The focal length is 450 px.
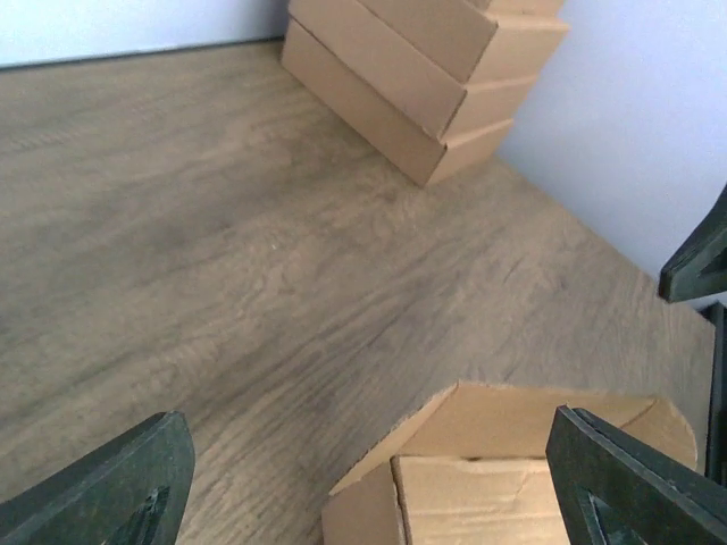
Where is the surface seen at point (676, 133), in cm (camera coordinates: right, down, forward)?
(39.2, -18.2, 56.0)

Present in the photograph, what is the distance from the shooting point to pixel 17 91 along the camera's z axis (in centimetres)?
38.7

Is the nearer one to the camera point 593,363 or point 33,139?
point 33,139

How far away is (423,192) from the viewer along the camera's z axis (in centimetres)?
52.6

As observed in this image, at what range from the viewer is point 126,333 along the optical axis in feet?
0.948

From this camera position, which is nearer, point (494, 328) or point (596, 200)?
point (494, 328)

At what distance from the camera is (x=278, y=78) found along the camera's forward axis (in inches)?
22.34

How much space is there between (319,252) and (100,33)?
0.342m

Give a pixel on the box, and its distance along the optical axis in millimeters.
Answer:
[511, 471], 210 millimeters

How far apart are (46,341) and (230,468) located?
0.136 m

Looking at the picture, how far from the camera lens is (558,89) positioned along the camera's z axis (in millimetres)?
612

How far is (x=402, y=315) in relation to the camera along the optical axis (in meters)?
0.390

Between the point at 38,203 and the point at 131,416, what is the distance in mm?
183

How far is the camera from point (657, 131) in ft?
1.870

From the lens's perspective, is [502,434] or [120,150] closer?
[502,434]

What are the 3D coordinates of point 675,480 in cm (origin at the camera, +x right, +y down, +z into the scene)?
(4.4, 2.9, 6.2)

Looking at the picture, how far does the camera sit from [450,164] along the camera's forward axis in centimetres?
53.3

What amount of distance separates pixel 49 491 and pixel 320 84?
1.858 feet
